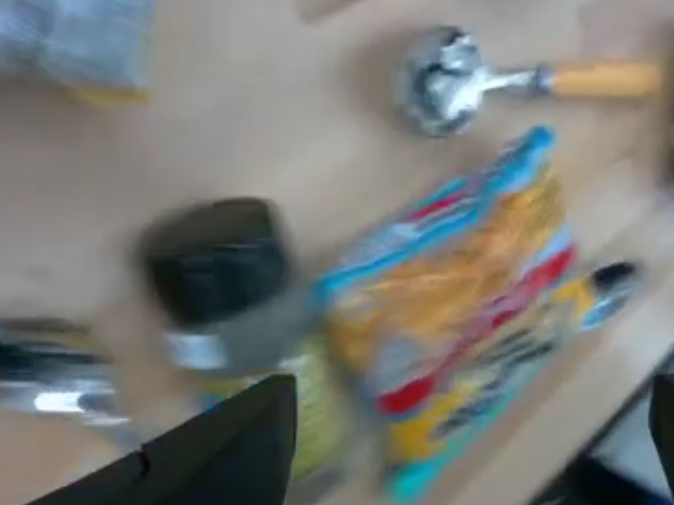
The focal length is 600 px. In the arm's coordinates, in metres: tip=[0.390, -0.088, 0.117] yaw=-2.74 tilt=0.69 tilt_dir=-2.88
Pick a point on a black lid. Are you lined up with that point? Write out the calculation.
Black lid: pixel (217, 263)
Spot straight below the gripper: (261, 257)
Error right in the picture ≈ -0.012 m
Error up in the picture ≈ 0.002 m
Picture right, in the arm's axes = (cos(yaw), sin(yaw)) = (cos(-2.74), sin(-2.74)) = (-0.920, -0.391)
Picture up, in the arm's axes = (-sin(yaw), cos(yaw)) = (0.391, -0.920)
Move = error right * picture right + error up * picture up = -0.012 * (-0.920, -0.391) + 0.002 * (0.391, -0.920) = (0.012, 0.003) m
Target = tip + move = (0.390, -0.088) + (0.012, 0.003) = (0.402, -0.085) m
Length of the move = sqrt(0.012^2 + 0.003^2) = 0.012 m
Lined up (within 0.02 m)? 0.012 < 0.02, so yes
